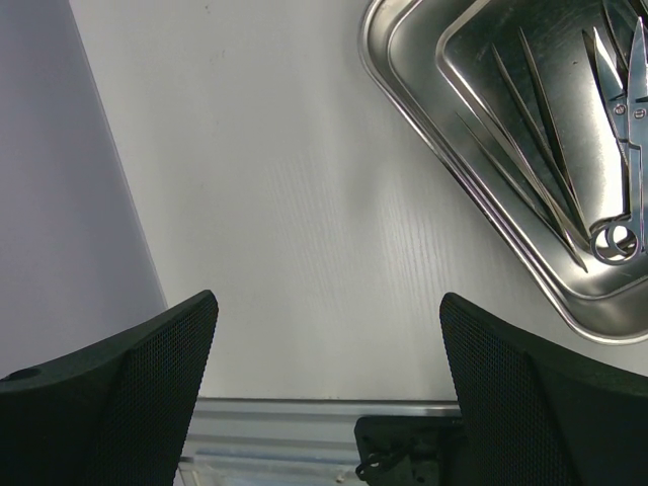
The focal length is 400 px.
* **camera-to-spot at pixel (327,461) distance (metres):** 0.362
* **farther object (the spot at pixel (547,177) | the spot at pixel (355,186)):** spot at pixel (355,186)
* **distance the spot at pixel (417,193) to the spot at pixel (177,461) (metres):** 0.212
